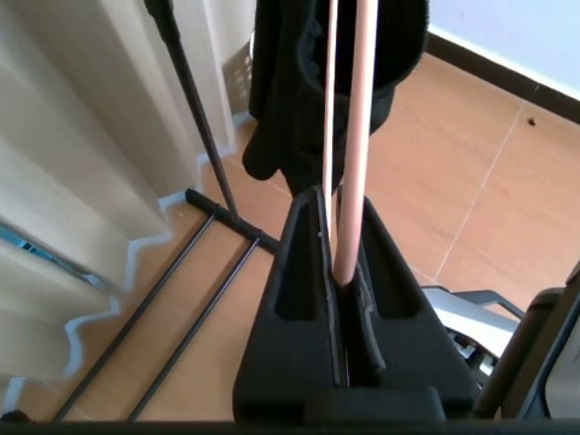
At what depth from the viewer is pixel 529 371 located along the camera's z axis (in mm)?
293

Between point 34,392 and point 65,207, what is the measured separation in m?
0.602

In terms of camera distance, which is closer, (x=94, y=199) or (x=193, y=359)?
(x=94, y=199)

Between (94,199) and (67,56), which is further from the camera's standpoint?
(94,199)

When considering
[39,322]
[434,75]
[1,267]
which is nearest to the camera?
[1,267]

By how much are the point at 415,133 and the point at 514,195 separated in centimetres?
39.5

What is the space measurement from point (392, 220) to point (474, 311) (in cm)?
46.1

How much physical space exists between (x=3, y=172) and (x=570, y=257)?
57.72 inches

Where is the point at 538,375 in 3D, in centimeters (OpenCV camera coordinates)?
(18.2, 11.5, 27.9)

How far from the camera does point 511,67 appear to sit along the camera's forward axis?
4.681 ft

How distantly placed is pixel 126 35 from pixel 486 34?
4.172 feet

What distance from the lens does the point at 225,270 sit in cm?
122.6

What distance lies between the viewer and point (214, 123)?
121.1 centimetres

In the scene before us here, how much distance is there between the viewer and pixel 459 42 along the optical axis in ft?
4.906

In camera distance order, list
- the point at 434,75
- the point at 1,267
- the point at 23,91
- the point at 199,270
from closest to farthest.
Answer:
the point at 23,91 < the point at 1,267 < the point at 199,270 < the point at 434,75

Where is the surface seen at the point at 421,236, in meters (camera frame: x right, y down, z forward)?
(0.419, 0.060, 1.243)

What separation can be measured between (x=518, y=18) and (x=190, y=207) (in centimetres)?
127.4

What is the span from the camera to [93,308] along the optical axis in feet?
3.690

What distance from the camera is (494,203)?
1280 mm

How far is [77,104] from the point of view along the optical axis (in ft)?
2.425

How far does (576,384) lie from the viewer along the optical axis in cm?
26.4

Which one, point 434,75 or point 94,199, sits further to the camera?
point 434,75

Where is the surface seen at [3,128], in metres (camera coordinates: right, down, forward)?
(-0.464, -0.144, 0.645)
